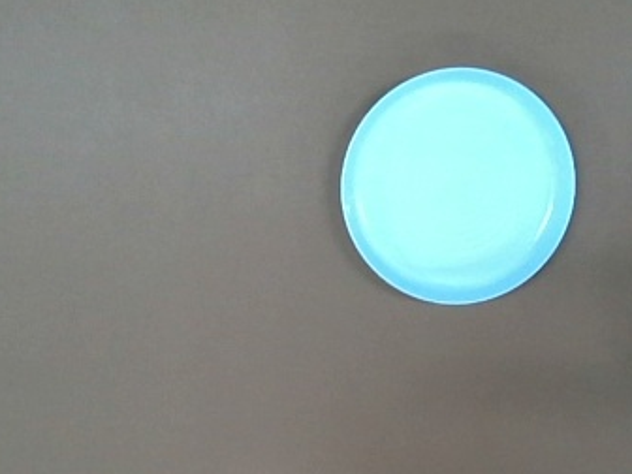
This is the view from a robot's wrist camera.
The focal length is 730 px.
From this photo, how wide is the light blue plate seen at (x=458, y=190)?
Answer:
Approx. 186 mm.
